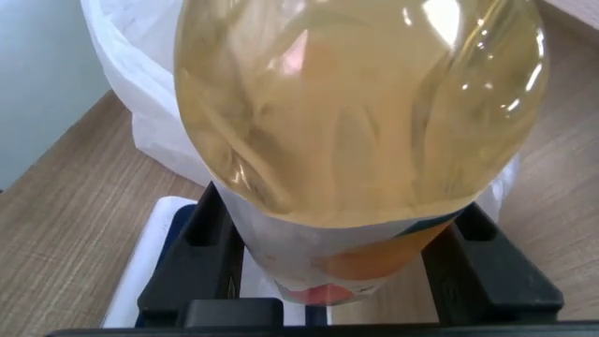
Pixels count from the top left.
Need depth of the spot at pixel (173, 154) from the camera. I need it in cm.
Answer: 21.3 centimetres
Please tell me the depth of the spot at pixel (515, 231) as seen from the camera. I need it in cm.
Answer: 34.6 centimetres
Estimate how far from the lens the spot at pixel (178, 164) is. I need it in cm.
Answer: 21.9 centimetres
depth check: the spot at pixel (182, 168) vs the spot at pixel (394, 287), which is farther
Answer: the spot at pixel (394, 287)
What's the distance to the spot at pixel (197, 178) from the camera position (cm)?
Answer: 22.9 centimetres
